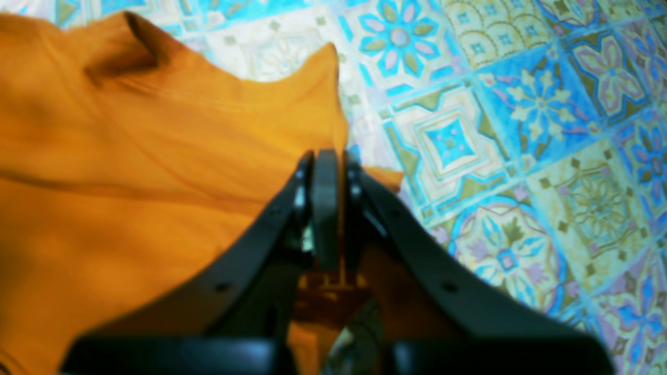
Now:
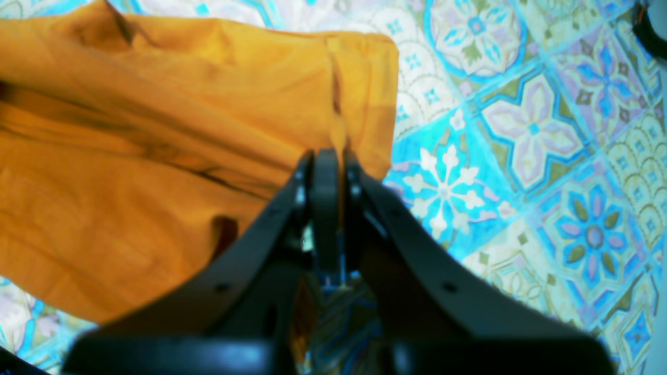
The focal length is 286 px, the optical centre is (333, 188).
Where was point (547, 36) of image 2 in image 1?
[589, 270]
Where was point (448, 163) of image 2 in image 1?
out of view
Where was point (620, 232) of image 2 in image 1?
out of view
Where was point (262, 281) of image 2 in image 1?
on the gripper
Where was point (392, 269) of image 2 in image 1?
on the gripper
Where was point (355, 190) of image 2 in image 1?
on the gripper
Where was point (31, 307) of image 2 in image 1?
out of view
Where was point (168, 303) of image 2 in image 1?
on the gripper
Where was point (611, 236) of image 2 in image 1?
out of view
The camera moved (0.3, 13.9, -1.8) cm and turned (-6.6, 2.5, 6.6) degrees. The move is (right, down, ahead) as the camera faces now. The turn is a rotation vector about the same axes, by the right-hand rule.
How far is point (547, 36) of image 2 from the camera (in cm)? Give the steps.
Match in image 1: (589, 270)
Lens distortion: small
Corrected for the turn = (589, 270) rotated by (6.6, -2.5, -6.6) degrees = (568, 206)
Parallax in y = 206 - 36 = 170 px
Pixels from centre = 206 - 188 = 18 px
Depth = (focal length * move down - pixels from centre * move ahead) / parallax = (286 * 13.9 - 18 * (-1.8)) / 170 = (3975.4 - (-32.4)) / 170 = 4007.8 / 170 = 23.6 cm
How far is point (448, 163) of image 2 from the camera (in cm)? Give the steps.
Match in image 1: out of view, so can't triangulate
Estimated depth ≈ 19.8 cm
